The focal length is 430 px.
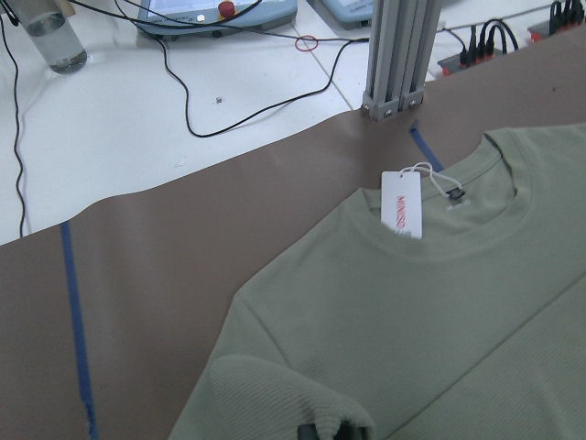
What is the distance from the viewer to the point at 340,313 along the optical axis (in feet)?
1.280

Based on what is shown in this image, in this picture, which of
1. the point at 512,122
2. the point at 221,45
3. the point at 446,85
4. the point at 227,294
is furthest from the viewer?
the point at 221,45

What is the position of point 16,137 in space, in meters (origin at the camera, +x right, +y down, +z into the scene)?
(-0.446, -0.136, 0.684)

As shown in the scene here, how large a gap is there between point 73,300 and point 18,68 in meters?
0.589

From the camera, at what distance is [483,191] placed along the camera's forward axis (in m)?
0.449

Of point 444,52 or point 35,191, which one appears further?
point 444,52

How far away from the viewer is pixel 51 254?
44.3 cm

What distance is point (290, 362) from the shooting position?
369 millimetres

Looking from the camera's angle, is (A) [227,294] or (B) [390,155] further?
(B) [390,155]

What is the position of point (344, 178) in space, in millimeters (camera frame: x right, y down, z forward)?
(56, -49, 469)

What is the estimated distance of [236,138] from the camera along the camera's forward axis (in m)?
0.654

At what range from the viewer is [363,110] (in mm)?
509

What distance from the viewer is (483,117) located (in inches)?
19.76

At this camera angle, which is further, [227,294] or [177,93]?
[177,93]

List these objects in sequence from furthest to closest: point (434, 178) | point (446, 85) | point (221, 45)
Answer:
point (221, 45)
point (446, 85)
point (434, 178)

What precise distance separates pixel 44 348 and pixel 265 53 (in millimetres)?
581

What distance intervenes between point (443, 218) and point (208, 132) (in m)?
0.391

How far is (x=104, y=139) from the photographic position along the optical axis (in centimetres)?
67.0

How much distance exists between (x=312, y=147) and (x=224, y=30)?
421mm

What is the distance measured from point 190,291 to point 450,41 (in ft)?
2.052

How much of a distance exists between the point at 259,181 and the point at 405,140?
0.174m

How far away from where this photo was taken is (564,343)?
360mm

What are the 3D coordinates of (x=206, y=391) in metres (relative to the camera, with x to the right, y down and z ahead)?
(-0.074, 0.144, 0.363)
